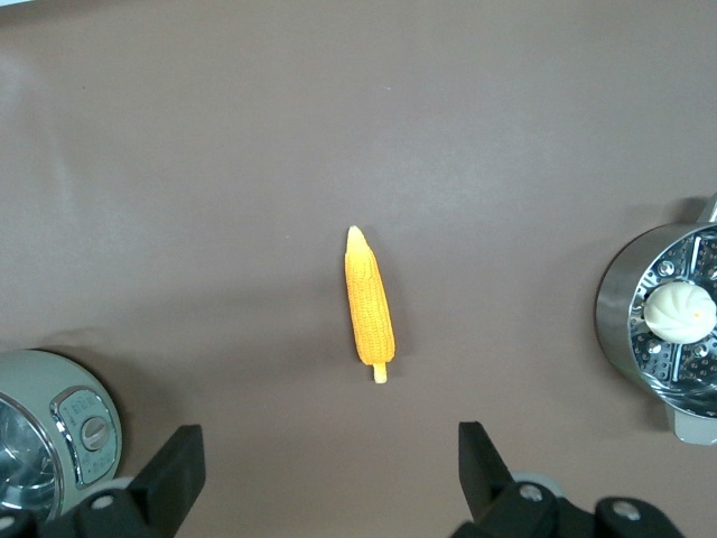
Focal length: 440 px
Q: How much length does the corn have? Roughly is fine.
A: close to 8 inches
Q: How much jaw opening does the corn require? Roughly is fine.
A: About 2 inches.
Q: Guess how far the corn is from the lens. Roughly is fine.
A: Depth: 22 inches.
